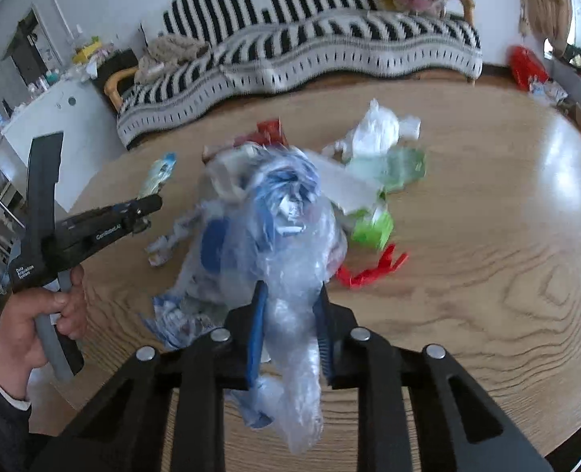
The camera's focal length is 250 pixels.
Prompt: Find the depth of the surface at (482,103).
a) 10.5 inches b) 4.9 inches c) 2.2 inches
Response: a

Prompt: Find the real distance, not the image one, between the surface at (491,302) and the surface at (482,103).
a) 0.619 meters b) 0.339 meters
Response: b

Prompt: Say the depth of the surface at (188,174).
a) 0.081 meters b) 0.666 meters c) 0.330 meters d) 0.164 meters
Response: c

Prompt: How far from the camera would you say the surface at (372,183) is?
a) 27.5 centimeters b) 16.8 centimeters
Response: b

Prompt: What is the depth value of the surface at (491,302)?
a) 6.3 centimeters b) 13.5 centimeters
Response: b

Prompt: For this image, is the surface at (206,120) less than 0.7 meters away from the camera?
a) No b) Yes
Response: b

